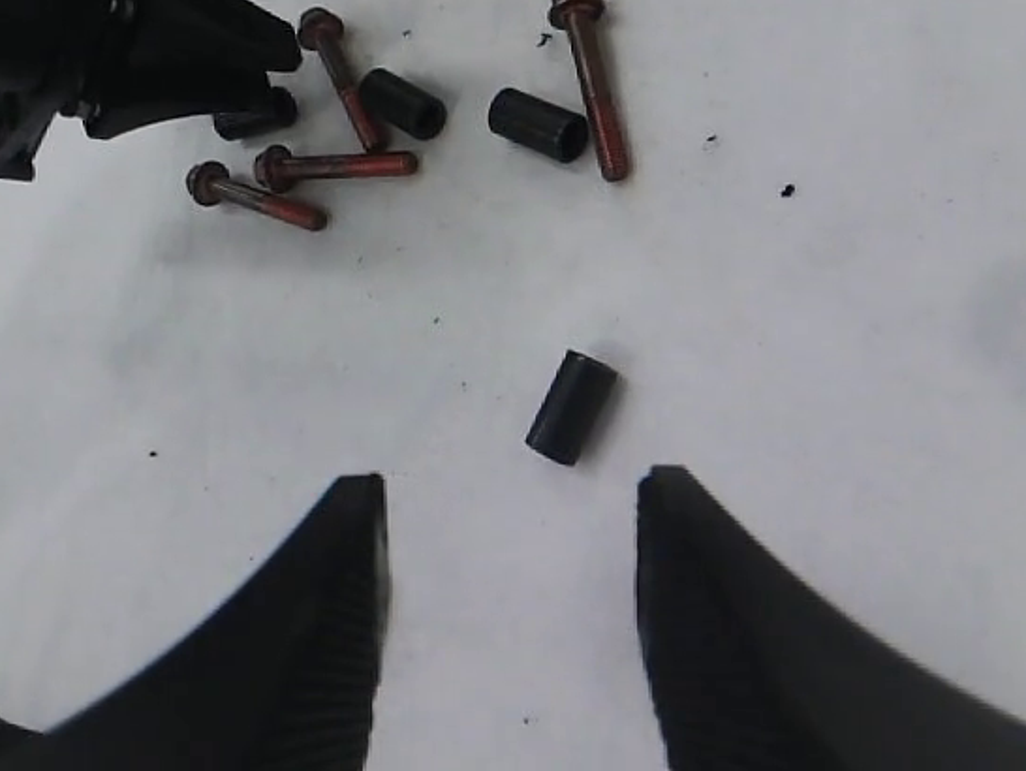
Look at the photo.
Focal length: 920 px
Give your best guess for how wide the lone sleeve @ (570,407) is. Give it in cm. Roughly 1.9cm.
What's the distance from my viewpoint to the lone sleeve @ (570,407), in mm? 291mm, roughly.
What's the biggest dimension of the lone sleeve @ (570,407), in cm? I'd put the lone sleeve @ (570,407) at 3.5cm.
